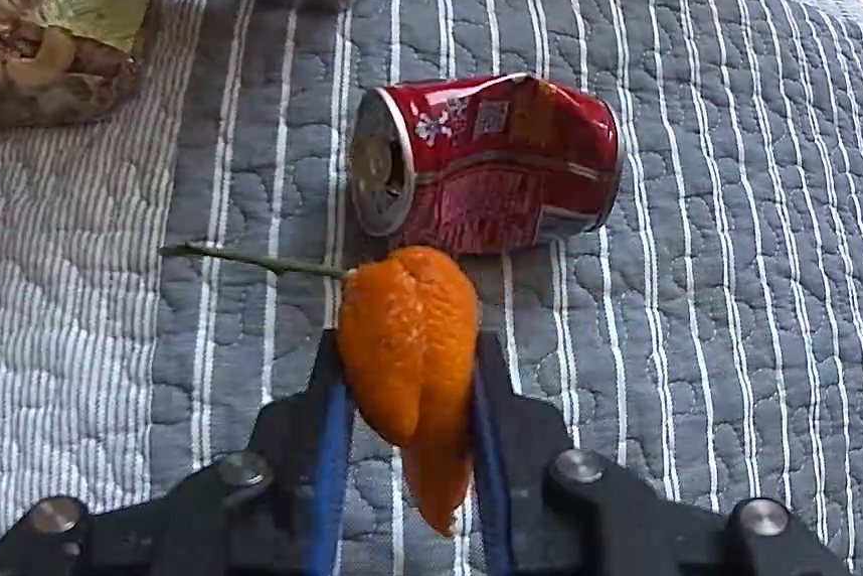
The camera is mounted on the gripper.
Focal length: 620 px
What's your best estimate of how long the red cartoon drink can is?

Roughly 9.1 cm at its longest.

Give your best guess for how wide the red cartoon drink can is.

Roughly 5.9 cm.

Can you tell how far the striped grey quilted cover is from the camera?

About 24.1 cm from the camera.

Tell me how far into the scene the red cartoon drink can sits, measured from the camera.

About 18.9 cm from the camera.

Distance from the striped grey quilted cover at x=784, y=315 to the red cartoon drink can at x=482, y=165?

~17.1 cm

